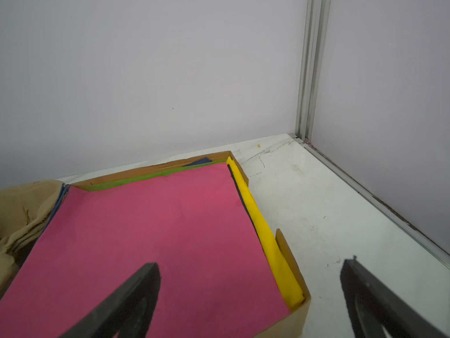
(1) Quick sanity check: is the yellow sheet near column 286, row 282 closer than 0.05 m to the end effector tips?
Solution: No.
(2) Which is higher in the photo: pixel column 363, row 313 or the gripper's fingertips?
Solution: The gripper's fingertips.
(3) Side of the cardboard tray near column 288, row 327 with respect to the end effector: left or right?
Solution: Right.
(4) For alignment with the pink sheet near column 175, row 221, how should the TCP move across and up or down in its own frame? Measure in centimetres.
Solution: Left 7.4 cm, down 4.9 cm.
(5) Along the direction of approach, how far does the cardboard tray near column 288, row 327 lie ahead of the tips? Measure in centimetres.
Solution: 1.1 cm.
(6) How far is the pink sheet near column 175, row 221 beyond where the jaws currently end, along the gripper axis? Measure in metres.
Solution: 0.086 m.
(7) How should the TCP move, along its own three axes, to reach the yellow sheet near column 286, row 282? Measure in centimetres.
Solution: Right 2.9 cm, down 5.6 cm, forward 3.2 cm.
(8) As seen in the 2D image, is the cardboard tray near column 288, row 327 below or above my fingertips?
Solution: Below.
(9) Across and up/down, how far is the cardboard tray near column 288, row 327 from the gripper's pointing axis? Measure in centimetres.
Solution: Right 2.8 cm, down 7.0 cm.
